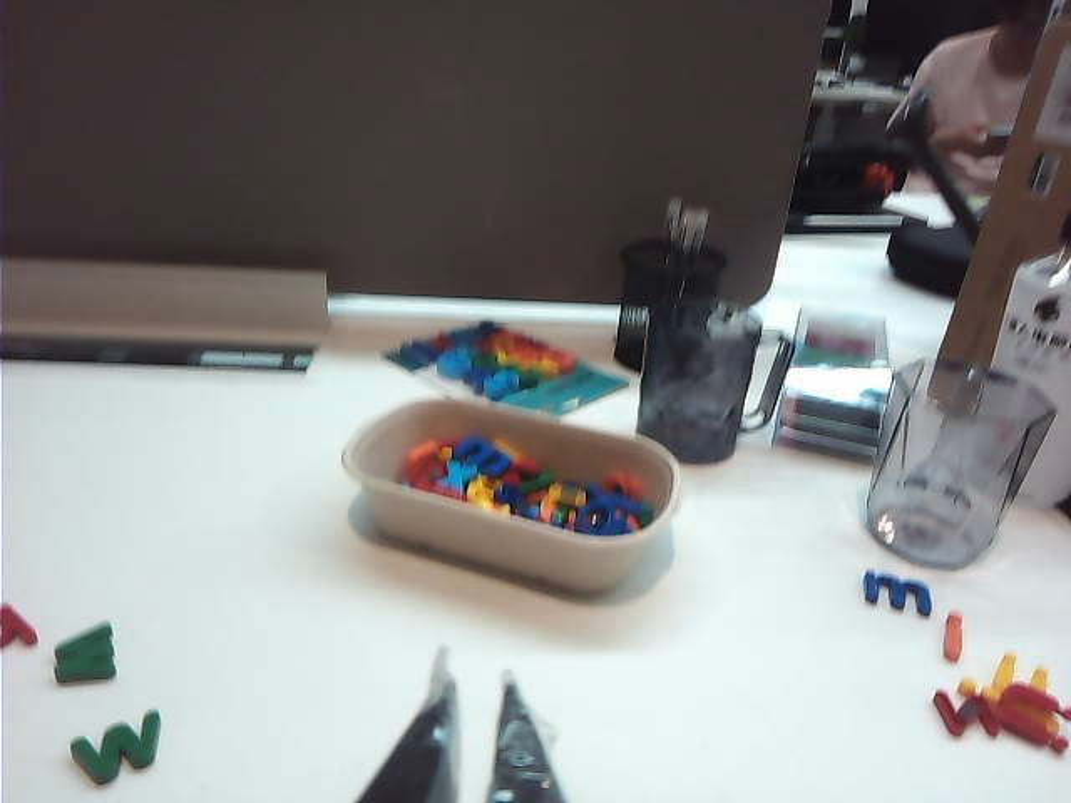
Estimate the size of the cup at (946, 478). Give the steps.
Real size ≈ 12.2 cm
Opposite edges: (918, 563), (983, 368)
Size in the image = √((983 - 918)² + (563 - 368)²) = 206 px
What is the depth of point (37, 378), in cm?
58.5
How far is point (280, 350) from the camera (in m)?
0.654
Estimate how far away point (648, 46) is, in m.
0.631
